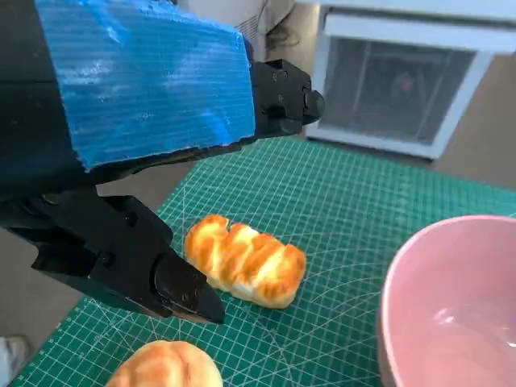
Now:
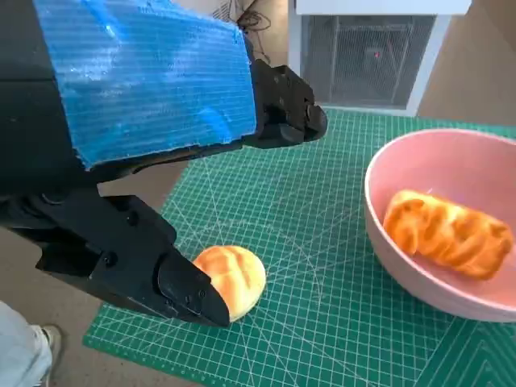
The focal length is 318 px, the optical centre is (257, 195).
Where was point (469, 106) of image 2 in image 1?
[500, 150]
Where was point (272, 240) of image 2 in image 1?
[245, 331]
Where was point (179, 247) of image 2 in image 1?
[122, 322]
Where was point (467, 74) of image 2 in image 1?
[500, 116]
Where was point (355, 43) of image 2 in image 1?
[384, 71]
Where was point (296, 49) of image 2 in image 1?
[320, 71]
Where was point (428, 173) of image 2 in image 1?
[470, 270]
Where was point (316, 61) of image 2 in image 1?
[340, 85]
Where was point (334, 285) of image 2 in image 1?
out of view
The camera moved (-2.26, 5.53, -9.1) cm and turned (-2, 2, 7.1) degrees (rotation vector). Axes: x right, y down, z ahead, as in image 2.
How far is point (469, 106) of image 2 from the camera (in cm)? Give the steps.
In image 1: (500, 150)
Lens distortion: small
Corrected for the turn = (500, 150) rotated by (2, -2, -7.1) degrees = (477, 111)
Parallax in x = 477 - 469 = 8 px, too small to triangulate
Depth ~ 160.5 cm
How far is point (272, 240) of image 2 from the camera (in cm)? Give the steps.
In image 1: (245, 331)
Lens distortion: small
Corrected for the turn = (245, 331) rotated by (2, -2, -7.1) degrees = (250, 319)
Parallax in y = 319 - 240 = 79 px
Pixels from centre = 319 - 195 = 124 px
Depth = (focal length * move down - pixels from centre * move ahead) / parallax = (318 * 5.53 - 124 * (-9.1)) / 79 = (1758.54 - (-1128.4)) / 79 = 2886.94 / 79 = 36.5 cm
